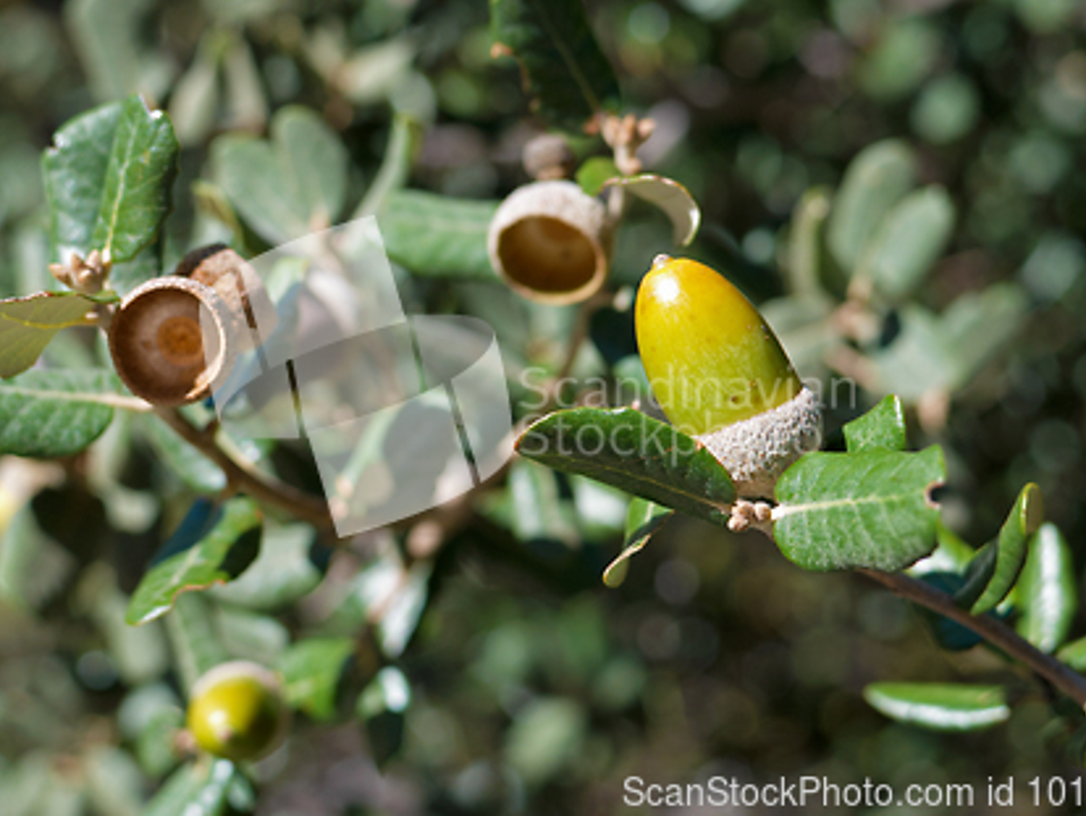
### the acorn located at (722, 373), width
0.012 metres

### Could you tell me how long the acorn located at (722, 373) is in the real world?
0.023 metres

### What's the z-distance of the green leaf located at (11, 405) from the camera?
0.130 metres

